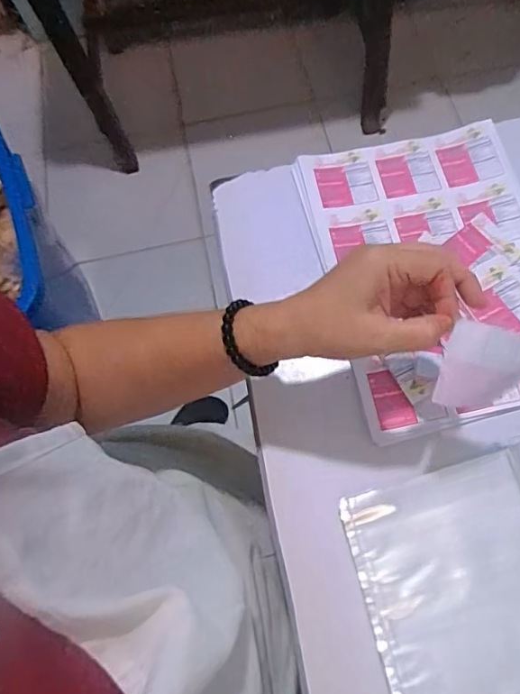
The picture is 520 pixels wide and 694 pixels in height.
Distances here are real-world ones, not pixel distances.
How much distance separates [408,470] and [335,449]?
6.0cm

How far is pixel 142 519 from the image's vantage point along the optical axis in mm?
310

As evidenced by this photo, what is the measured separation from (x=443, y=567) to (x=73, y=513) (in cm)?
26.3

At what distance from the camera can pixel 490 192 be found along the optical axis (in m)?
0.485

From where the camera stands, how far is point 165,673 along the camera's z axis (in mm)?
257

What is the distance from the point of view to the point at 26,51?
5.361 feet

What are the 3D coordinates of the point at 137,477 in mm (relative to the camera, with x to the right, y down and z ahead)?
(-66, 72, 315)

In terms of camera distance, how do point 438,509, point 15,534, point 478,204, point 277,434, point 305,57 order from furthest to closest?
point 305,57 → point 478,204 → point 277,434 → point 438,509 → point 15,534

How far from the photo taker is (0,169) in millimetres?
1039

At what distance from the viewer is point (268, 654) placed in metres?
0.430

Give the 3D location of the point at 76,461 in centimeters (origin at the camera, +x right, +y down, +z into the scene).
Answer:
(-9.2, 5.7, 28.9)

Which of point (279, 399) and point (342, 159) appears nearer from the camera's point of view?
point (279, 399)

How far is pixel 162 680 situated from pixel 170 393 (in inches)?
7.38

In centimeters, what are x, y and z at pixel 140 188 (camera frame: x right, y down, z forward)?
(-34.0, -47.3, 155.3)

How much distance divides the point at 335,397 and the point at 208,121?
145.7 cm

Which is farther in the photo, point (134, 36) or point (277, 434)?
point (134, 36)

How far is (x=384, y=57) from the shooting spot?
1.420 meters

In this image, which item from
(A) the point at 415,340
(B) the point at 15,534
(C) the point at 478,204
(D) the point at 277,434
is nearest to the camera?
(B) the point at 15,534

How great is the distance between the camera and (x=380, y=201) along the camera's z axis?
1.636ft

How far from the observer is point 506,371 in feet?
1.055

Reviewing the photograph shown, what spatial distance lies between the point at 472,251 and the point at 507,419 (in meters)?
0.156

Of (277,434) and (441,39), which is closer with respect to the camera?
(277,434)

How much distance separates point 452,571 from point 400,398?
0.133 meters
